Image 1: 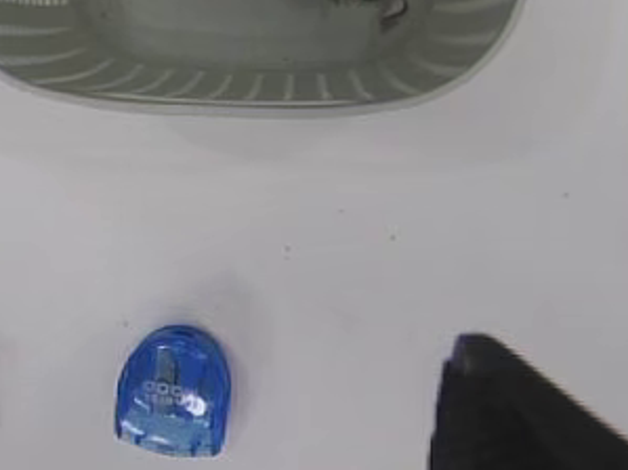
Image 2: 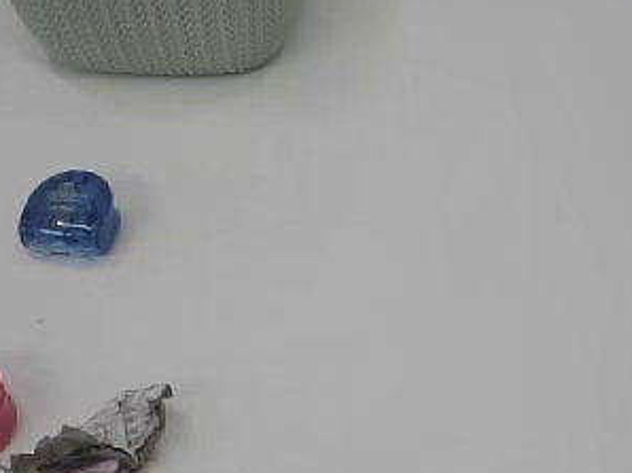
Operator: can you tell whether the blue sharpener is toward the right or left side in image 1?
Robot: left
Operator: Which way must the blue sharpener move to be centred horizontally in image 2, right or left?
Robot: right
